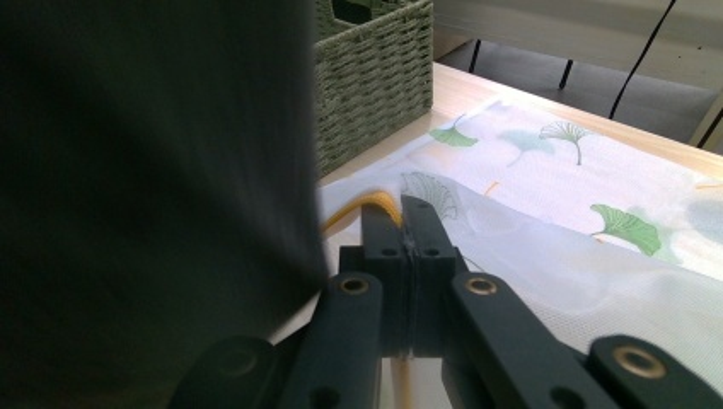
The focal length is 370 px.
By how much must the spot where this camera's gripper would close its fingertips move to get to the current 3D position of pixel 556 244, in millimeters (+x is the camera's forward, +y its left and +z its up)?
(149, -130, -22)

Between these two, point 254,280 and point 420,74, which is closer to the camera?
point 254,280

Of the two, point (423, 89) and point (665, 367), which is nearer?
point (665, 367)

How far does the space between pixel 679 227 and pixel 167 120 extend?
34.7 cm

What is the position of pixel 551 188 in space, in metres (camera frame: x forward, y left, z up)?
(0.321, -0.166, 0.014)

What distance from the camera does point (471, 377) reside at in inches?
2.47

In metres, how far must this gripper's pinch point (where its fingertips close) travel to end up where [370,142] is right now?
0.284

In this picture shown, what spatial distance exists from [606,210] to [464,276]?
0.284m

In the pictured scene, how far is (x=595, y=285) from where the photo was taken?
0.238 meters

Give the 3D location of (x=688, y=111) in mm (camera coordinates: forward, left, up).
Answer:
(1305, -1160, 328)

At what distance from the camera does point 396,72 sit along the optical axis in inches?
14.41

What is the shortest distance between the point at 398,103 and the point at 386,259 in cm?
33.1

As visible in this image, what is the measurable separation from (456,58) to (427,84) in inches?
64.09

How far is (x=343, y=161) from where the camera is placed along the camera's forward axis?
1.229ft

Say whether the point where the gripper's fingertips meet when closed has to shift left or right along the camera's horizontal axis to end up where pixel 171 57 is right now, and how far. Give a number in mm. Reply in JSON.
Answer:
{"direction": "left", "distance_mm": 39}

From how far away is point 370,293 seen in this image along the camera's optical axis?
6.8 cm

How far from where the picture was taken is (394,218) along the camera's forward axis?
3.86 inches

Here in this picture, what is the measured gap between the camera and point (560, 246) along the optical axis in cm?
26.1

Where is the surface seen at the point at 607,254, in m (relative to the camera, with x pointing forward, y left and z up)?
(0.254, -0.171, -0.035)

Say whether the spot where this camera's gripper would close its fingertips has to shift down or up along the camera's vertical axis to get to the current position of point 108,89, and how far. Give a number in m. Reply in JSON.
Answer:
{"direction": "up", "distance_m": 0.024}

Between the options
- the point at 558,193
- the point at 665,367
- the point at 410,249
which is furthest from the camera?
the point at 558,193

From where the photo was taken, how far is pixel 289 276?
9.5 centimetres

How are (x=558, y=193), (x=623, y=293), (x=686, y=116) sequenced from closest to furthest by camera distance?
(x=623, y=293) → (x=558, y=193) → (x=686, y=116)

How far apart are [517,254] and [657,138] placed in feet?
0.722

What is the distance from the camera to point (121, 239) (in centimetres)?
7.1

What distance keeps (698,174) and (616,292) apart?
164mm

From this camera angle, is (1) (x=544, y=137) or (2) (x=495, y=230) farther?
(1) (x=544, y=137)
